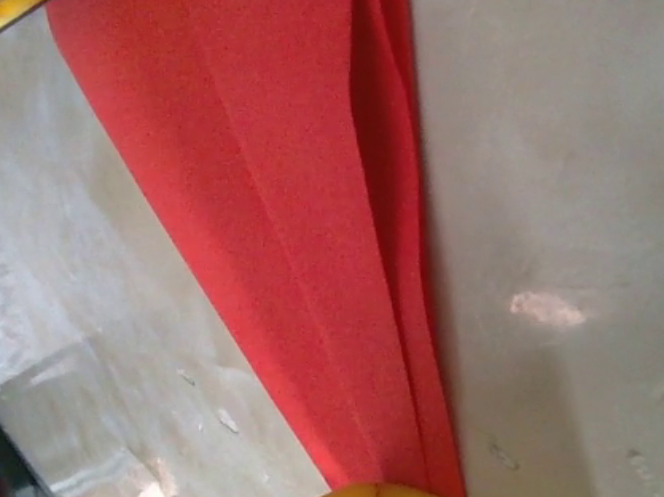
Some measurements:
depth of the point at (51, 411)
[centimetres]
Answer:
26 centimetres
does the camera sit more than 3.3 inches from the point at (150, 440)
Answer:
Yes
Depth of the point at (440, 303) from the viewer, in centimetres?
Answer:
7 centimetres
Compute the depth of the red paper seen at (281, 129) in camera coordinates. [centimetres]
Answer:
8 centimetres
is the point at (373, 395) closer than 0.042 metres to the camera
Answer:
No
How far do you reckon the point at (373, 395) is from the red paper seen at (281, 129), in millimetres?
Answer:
38 millimetres
